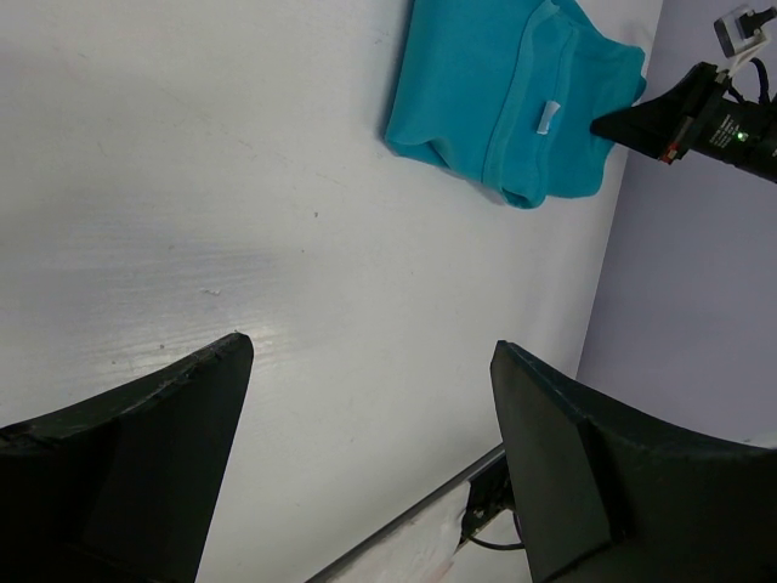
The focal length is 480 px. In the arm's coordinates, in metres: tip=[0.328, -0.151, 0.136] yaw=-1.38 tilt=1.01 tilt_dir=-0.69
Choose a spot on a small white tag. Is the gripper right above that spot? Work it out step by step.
Small white tag: pixel (551, 108)
Spot straight below the gripper: (174, 278)
Gap right in the picture ≈ 0.305 m
Gap up in the picture ≈ 0.090 m
Picture right, in the arm's axes = (cos(yaw), sin(yaw)) = (cos(-1.38), sin(-1.38)) = (0.190, -0.982)
Picture up, in the arm's axes = (-sin(yaw), cos(yaw)) = (0.982, 0.190)
Move = gap right · picture right + gap up · picture up = 0.305 · (0.190, -0.982) + 0.090 · (0.982, 0.190) = (0.146, -0.282) m
New position = tip + move = (0.328, -0.151) + (0.146, -0.282) = (0.474, -0.433) m
Distance to move = √(0.146² + (-0.282)²) = 0.318 m
Lined up (within 0.02 m)? 0.318 ≥ 0.02, so no
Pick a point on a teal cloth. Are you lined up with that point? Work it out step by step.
Teal cloth: pixel (487, 61)
Spot straight below the gripper: (174, 278)
Gap right in the picture ≈ 0.202 m
Gap up in the picture ≈ 0.113 m
Picture right, in the arm's axes = (cos(yaw), sin(yaw)) = (cos(-1.38), sin(-1.38)) = (0.190, -0.982)
Picture up, in the arm's axes = (-sin(yaw), cos(yaw)) = (0.982, 0.190)
Move = gap right · picture right + gap up · picture up = 0.202 · (0.190, -0.982) + 0.113 · (0.982, 0.190) = (0.149, -0.177) m
New position = tip + move = (0.328, -0.151) + (0.149, -0.177) = (0.477, -0.328) m
Distance to move = √(0.149² + (-0.177)²) = 0.231 m
Lined up (within 0.02 m)? 0.231 ≥ 0.02, so no
